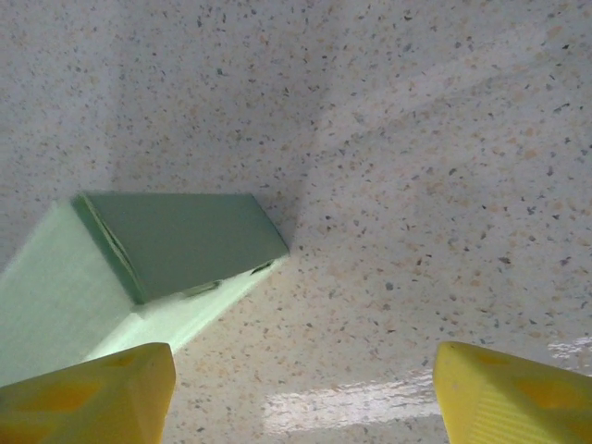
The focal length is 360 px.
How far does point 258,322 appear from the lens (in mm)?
200

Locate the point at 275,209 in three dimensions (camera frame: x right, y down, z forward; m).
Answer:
(-0.012, -0.009, 0.191)

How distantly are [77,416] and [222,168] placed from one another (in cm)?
15.5

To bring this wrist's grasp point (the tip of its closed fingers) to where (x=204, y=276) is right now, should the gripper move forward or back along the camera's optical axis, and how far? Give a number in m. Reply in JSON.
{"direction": "forward", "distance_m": 0.029}

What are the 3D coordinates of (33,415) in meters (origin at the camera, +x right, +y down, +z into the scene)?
(-0.044, 0.032, 0.060)

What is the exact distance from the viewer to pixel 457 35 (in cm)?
15.4

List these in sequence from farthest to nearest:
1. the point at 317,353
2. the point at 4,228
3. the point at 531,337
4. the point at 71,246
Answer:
the point at 4,228, the point at 317,353, the point at 531,337, the point at 71,246

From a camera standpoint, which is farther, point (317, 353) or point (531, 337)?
point (317, 353)

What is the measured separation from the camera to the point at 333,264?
0.595 ft

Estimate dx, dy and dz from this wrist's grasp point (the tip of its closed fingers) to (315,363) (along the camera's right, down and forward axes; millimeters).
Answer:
(8, 37, 95)

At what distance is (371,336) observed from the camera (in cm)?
17.6

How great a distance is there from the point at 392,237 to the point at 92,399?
0.445ft

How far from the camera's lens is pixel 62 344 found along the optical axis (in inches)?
4.23

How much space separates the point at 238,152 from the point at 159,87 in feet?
0.221

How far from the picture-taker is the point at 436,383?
0.094m

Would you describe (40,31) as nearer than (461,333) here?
No

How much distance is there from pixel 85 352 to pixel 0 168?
25.2cm

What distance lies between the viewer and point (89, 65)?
0.234 meters

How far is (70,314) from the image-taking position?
105 mm

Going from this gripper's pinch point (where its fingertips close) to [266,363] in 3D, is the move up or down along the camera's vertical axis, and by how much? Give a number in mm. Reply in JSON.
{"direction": "down", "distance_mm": 41}

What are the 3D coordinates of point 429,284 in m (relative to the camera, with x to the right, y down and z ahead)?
(0.060, 0.027, 0.165)

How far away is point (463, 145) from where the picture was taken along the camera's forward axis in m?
0.156

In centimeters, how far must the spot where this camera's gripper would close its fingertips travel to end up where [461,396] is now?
3.8

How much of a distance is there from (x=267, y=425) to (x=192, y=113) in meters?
0.182

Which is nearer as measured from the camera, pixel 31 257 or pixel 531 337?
pixel 31 257

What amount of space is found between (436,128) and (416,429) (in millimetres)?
141

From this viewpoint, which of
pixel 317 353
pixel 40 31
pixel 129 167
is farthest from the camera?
pixel 40 31
